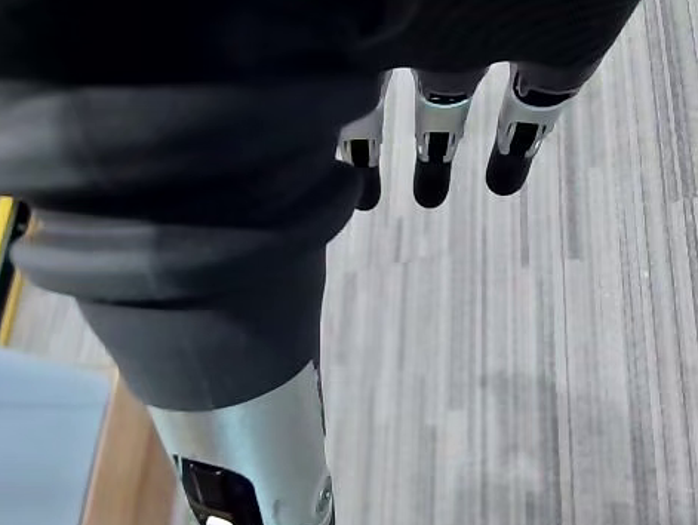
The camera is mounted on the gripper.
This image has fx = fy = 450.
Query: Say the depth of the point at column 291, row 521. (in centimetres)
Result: Its depth is about 6.8 cm.
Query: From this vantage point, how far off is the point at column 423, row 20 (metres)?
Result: 0.059 m, roughly.
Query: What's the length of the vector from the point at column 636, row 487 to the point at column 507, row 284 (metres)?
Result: Around 0.306 m, point to point.
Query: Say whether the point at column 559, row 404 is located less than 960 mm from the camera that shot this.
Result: Yes
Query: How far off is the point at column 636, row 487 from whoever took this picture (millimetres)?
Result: That's 491 mm.
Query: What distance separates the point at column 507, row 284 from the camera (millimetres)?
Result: Close to 673 mm.
